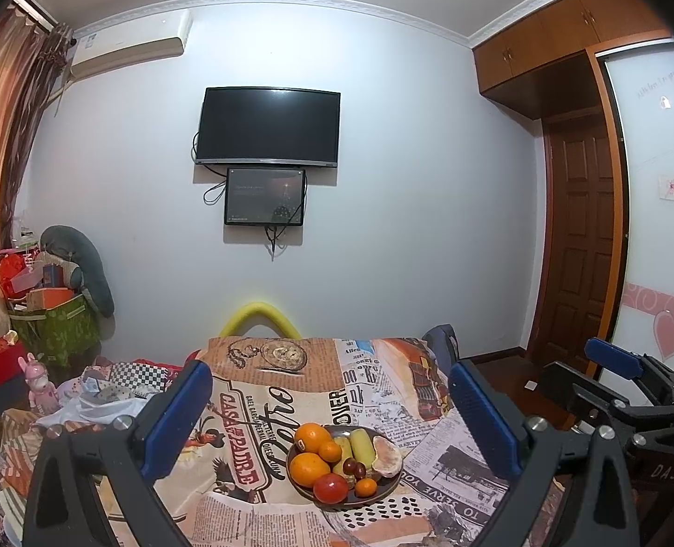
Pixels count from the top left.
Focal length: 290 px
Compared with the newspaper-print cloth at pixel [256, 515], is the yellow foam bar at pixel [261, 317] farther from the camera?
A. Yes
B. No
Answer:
A
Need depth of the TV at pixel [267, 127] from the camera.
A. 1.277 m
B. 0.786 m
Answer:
A
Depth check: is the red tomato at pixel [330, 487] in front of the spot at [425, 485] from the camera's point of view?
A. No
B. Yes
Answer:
B
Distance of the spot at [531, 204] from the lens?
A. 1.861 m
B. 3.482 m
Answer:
A
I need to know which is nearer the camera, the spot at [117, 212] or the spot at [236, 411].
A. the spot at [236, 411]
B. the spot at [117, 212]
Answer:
A
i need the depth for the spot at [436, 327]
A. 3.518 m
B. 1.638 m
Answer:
B
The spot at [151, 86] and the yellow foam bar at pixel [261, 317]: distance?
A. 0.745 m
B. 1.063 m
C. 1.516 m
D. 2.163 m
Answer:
C
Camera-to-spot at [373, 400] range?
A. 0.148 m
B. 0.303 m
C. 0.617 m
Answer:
C
